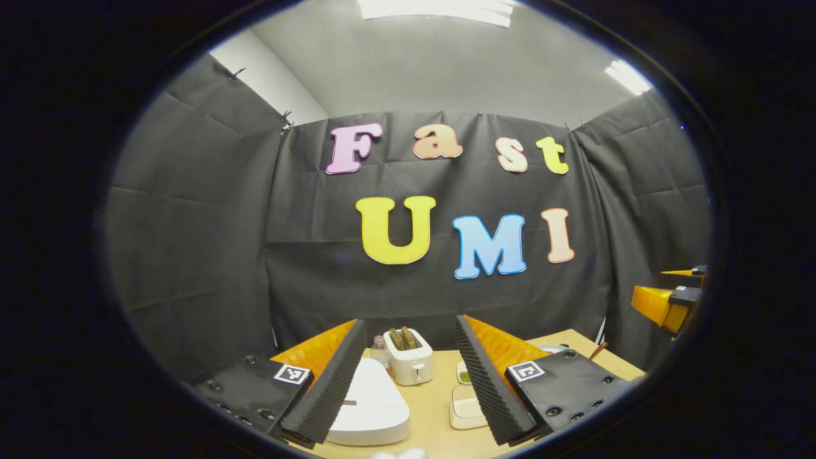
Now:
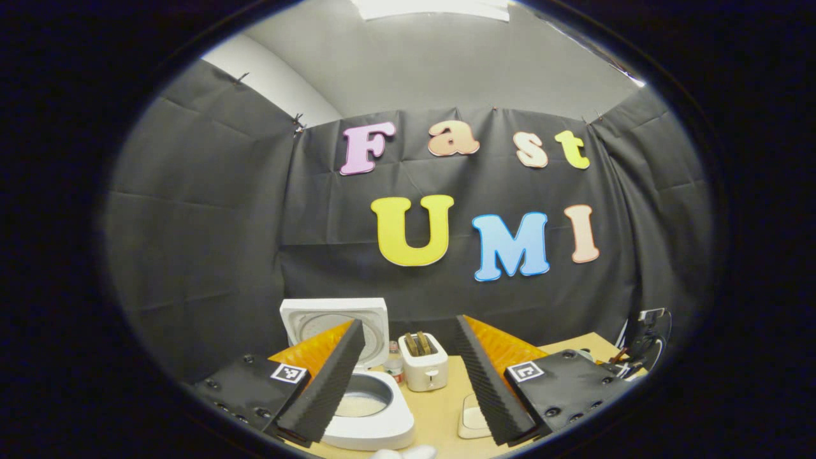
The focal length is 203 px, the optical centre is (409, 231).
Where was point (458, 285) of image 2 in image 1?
[438, 282]
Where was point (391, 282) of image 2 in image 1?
[373, 279]
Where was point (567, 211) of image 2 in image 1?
[544, 214]
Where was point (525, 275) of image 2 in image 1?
[502, 273]
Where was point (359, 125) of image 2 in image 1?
[347, 125]
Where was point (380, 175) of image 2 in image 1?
[365, 175]
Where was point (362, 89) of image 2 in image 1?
[350, 88]
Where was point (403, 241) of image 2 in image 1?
[386, 240]
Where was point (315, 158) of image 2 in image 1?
[302, 156]
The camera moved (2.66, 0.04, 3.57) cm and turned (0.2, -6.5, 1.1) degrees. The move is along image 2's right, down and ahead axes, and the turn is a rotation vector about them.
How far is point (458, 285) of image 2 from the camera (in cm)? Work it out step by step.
In image 1: (438, 282)
Lens distortion: too large to triangulate
Estimated depth ≈ 84.7 cm
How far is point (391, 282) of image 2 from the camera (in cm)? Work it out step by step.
In image 1: (373, 279)
Lens distortion: small
Without the rotation = (373, 279) rotated by (-0.2, 6.5, -1.1) degrees = (397, 280)
Disparity in x = 397 − 391 = 6 px, too small to triangulate
Estimated depth ≈ 88.1 cm
